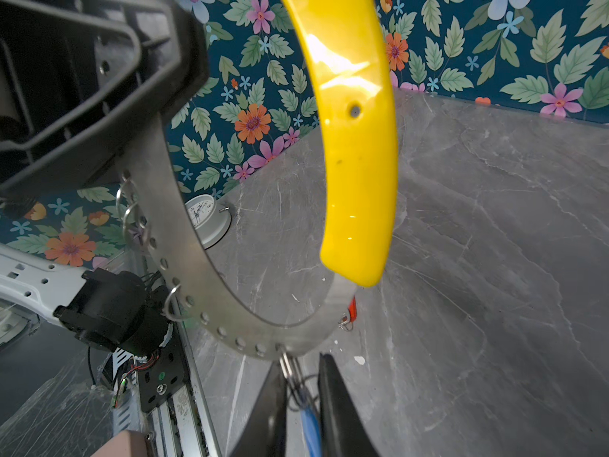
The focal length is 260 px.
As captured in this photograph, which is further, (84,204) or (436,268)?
(84,204)

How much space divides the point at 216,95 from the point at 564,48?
0.662 meters

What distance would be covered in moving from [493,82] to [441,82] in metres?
0.114

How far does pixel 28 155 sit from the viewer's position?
0.071 metres

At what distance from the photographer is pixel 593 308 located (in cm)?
27.6

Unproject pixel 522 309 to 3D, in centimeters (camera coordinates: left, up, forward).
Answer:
(-24.6, -8.6, 29.7)

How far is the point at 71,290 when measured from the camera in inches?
12.48

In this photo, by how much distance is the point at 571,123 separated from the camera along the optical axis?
0.431 meters

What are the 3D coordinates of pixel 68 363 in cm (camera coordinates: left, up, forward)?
(41.7, -22.2, 45.7)

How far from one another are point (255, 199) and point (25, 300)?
0.387 metres

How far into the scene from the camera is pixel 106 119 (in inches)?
2.72

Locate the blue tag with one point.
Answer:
(311, 427)

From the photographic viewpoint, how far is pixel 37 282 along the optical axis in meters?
0.304

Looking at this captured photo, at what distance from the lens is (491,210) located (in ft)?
1.254

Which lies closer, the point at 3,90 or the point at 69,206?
the point at 3,90

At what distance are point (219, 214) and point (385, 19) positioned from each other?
0.610 m

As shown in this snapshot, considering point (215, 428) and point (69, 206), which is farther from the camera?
point (69, 206)

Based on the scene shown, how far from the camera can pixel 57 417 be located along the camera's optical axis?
1.305 ft
